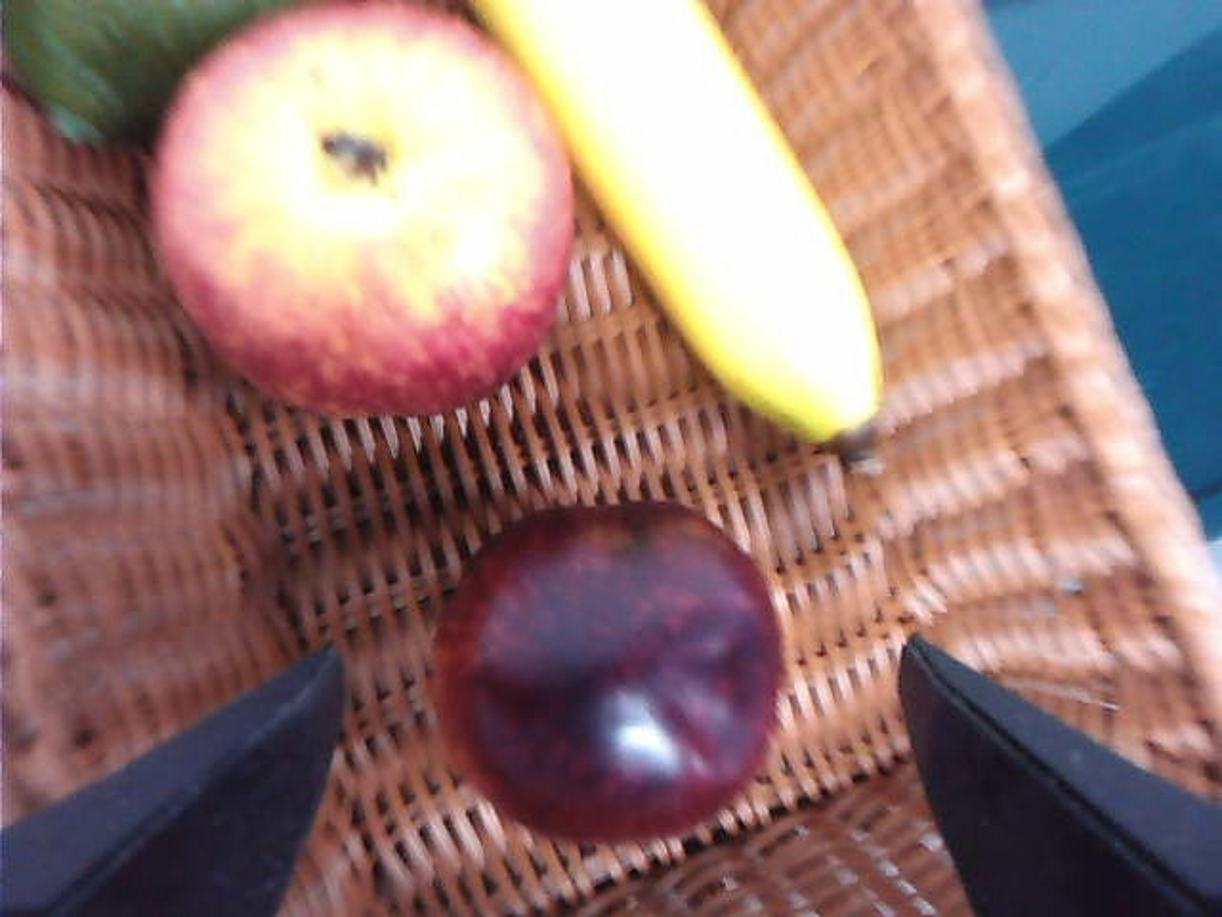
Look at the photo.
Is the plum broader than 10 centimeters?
no
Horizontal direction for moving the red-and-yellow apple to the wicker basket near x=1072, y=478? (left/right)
right
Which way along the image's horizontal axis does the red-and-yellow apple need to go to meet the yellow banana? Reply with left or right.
right
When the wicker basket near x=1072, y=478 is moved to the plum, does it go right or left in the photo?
left
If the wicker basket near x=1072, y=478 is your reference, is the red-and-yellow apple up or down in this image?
up
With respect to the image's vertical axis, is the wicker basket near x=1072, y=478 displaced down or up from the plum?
up
